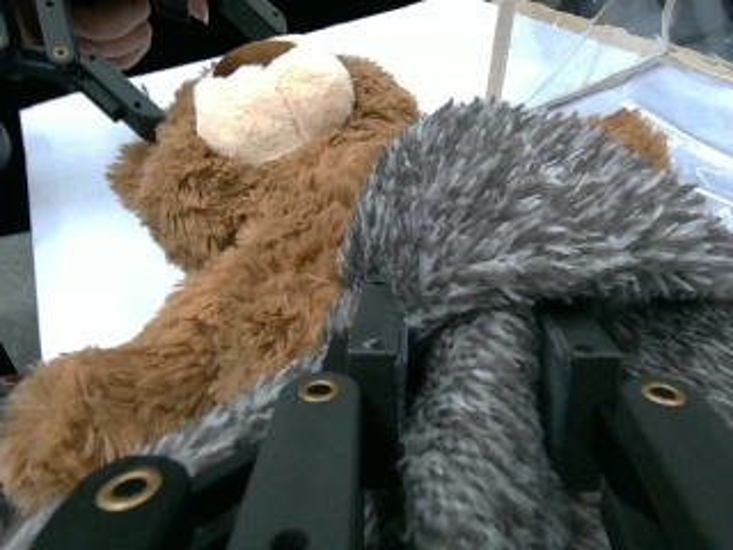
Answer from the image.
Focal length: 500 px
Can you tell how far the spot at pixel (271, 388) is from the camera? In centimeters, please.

8.9 centimeters.

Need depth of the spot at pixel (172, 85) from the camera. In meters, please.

0.497 meters.

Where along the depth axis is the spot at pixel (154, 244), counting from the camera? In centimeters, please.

31.6 centimeters.

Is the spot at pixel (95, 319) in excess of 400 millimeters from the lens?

No.

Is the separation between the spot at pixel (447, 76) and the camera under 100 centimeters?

Yes.

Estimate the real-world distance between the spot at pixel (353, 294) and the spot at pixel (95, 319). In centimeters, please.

22.4 centimeters.

